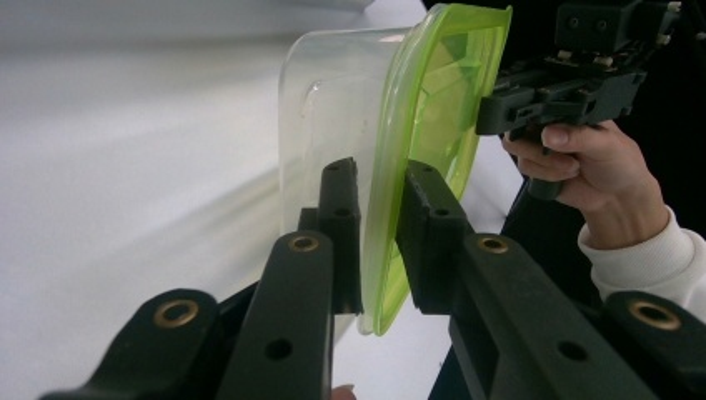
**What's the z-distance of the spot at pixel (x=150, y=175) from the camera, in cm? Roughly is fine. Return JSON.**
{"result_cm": 16}

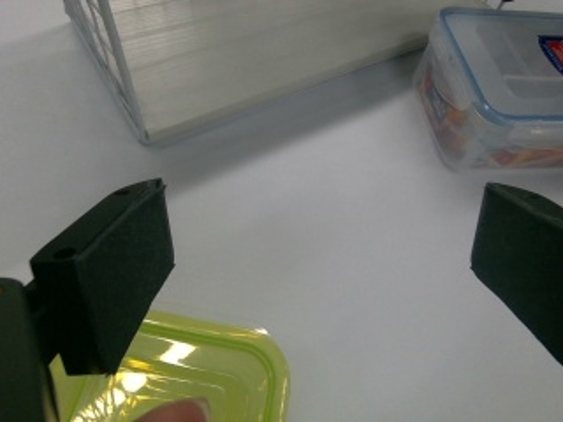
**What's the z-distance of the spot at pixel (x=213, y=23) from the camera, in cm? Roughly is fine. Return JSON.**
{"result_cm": 33}

